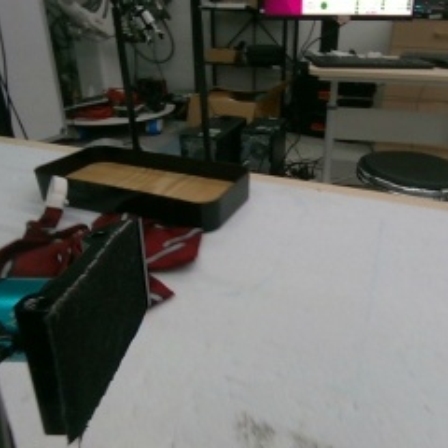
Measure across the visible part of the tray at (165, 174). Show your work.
Actual size ≈ 21.1 cm
Opposite edges: (36, 170), (244, 201)
Size in the image = sqrt((244 - 36)^2 + (201 - 170)^2) = 210 px
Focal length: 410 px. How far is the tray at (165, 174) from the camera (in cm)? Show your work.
Distance from the camera = focal length * actual size / size in the image = 410 * 21.1 / 210 = 41.2 cm
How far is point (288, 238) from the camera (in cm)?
34.6
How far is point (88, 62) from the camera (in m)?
2.823
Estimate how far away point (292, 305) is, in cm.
26.8
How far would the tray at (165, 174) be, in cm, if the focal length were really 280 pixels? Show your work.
Distance from the camera = focal length * actual size / size in the image = 280 * 21.1 / 210 = 28.1 cm
